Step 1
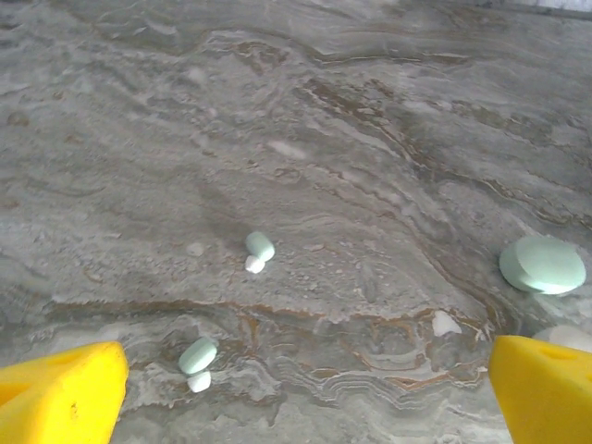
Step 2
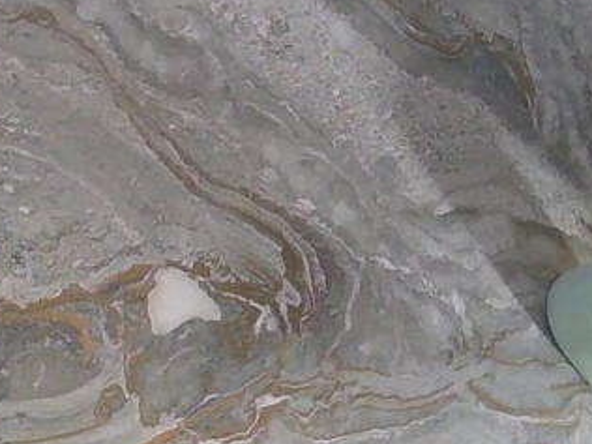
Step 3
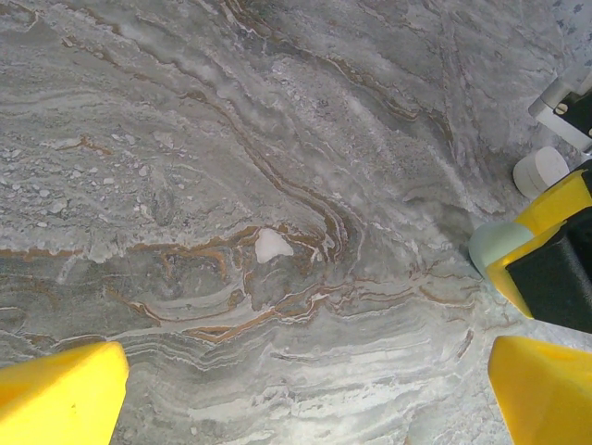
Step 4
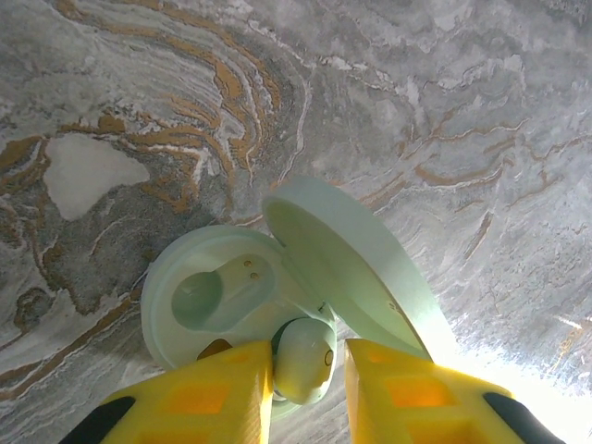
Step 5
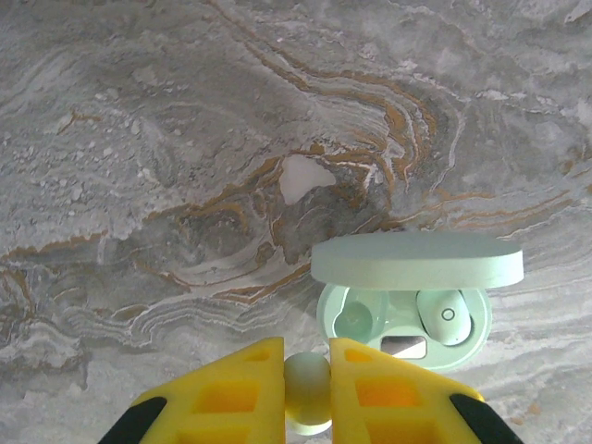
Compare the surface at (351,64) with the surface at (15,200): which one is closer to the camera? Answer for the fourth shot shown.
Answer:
Looking at the surface at (351,64) and the surface at (15,200), what sits nearer the lens is the surface at (15,200).
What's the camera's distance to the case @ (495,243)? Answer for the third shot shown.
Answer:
Along the camera's viewing axis, the case @ (495,243) is 258mm out.
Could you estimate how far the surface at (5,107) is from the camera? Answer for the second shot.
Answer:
Measured from the camera, the surface at (5,107) is 190mm away.
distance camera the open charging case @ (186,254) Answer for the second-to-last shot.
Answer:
The depth of the open charging case @ (186,254) is 88mm.
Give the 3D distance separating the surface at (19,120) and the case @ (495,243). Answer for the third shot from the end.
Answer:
In the real scene, the surface at (19,120) and the case @ (495,243) are separated by 285mm, point to point.
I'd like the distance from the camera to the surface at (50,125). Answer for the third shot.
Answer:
The surface at (50,125) has a depth from the camera of 157mm.
